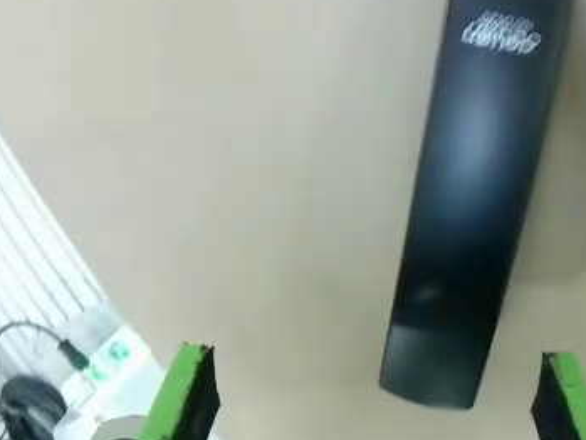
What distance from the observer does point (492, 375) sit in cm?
20.8

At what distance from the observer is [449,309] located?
150mm

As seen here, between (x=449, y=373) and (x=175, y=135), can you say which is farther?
(x=175, y=135)

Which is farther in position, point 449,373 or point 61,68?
point 61,68

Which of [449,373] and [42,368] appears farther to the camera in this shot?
[42,368]

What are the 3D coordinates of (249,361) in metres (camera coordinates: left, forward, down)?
(0.019, 0.260, 0.061)

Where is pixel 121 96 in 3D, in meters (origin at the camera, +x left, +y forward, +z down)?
(0.064, 0.218, -0.045)

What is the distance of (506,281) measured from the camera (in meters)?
0.146

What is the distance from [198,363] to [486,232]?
0.236ft

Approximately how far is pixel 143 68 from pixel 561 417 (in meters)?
0.173

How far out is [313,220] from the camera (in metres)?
0.212

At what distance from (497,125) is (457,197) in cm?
2.0

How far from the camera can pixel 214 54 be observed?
0.638ft

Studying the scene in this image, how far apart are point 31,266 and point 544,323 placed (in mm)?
525

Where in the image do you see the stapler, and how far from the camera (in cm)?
(484, 180), 13.3 cm

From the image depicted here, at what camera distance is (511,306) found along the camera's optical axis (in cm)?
19.1

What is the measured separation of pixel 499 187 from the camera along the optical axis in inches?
5.23

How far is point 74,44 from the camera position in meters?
0.217
